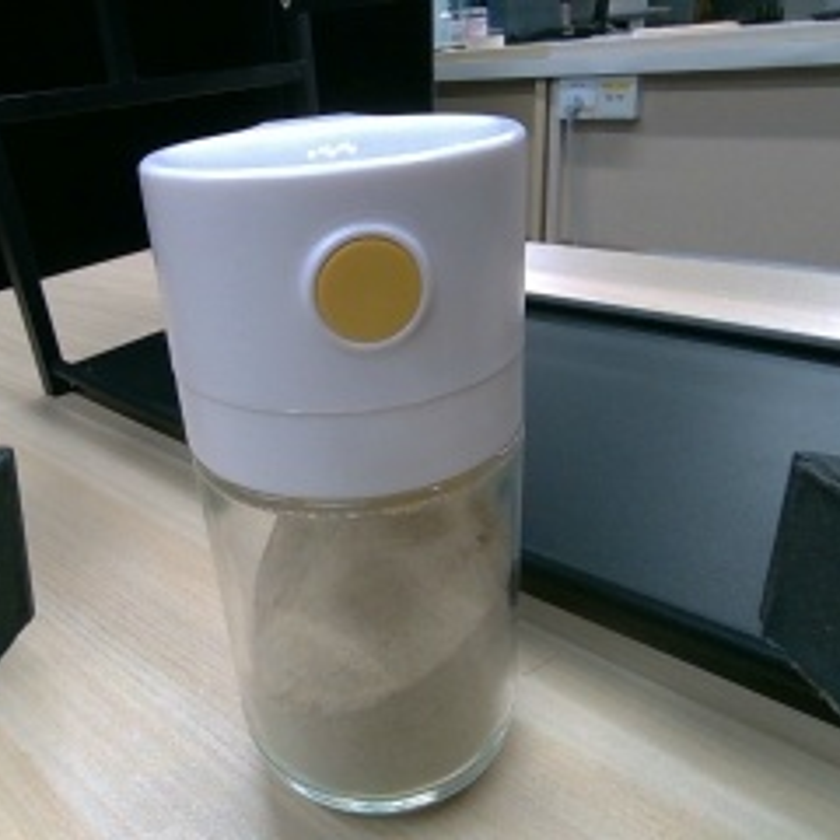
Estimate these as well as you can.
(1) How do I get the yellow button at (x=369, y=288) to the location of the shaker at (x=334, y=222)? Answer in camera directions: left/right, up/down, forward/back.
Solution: 0.005 meters left, 0.009 meters up, 0.004 meters back.
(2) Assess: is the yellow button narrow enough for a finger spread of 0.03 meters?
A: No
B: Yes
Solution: B
